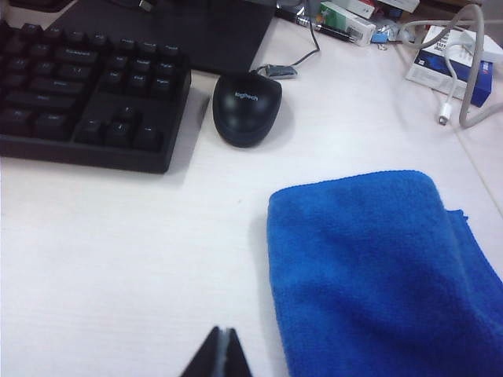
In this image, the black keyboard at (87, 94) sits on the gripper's left.
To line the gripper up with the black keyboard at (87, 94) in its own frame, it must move 8 millimetres up.
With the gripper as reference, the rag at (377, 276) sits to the right.
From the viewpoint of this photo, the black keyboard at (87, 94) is 282 millimetres away.
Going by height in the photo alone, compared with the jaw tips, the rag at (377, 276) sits higher.
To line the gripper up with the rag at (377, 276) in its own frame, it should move 72 millimetres right and 53 millimetres down.
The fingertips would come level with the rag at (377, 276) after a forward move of 79 millimetres.
